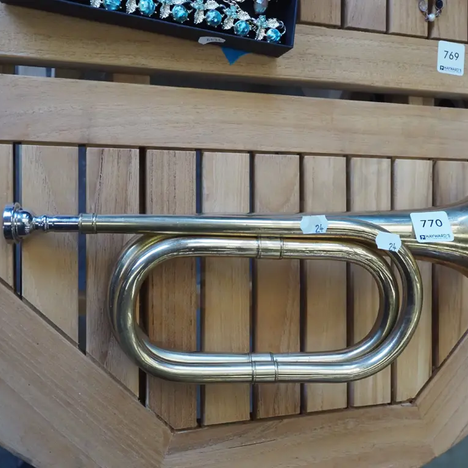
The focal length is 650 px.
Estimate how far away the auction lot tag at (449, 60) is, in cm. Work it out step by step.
Edges: (450, 41), (450, 74)
True span ≈ 3.5 cm
Apparent span = 74 − 41 = 33 px
Distance = focal length × true span ÷ apparent span = 650 × 3.5 ÷ 33 = 68.9 cm
